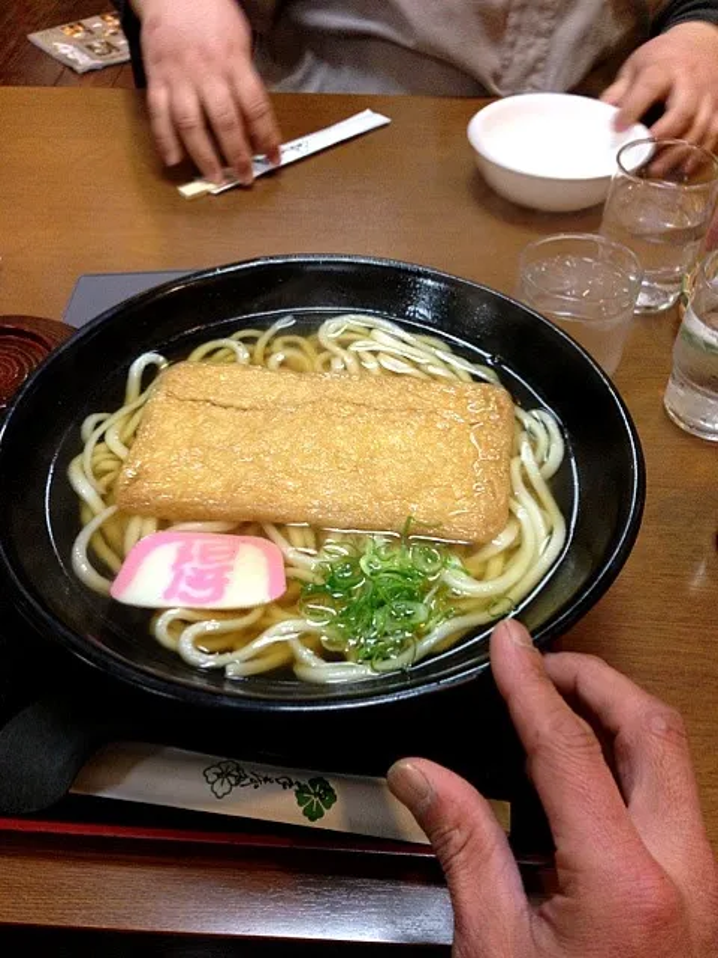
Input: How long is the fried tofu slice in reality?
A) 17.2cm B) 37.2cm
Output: A
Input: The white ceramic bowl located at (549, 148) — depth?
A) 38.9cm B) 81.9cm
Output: B
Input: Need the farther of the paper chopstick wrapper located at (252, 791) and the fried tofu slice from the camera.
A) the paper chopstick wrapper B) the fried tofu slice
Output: B
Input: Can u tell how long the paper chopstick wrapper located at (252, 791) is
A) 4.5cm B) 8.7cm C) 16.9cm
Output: C
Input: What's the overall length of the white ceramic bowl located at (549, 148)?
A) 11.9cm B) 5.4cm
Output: A
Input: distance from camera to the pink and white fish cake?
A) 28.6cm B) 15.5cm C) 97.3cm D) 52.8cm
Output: D
